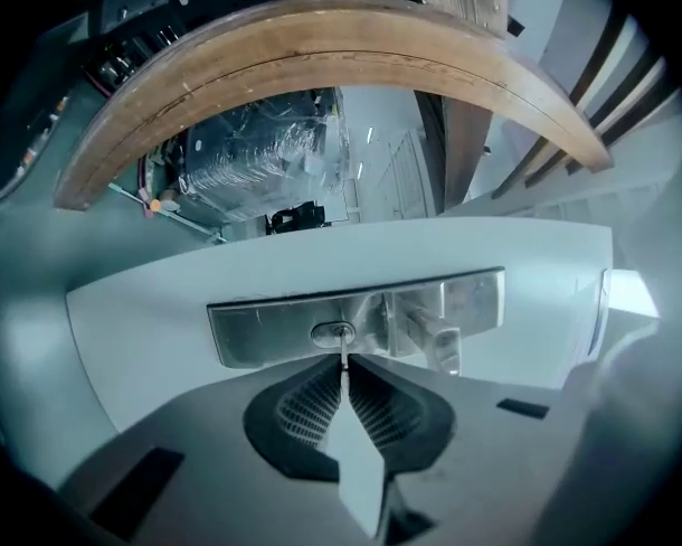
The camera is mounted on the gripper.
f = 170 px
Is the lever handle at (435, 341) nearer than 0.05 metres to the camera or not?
no
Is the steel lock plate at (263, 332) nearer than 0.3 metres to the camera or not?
yes
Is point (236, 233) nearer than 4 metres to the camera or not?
yes
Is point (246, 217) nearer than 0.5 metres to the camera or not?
no
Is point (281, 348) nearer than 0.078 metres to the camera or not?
no
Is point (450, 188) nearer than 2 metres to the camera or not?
yes
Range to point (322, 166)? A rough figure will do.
approx. 0.71 metres
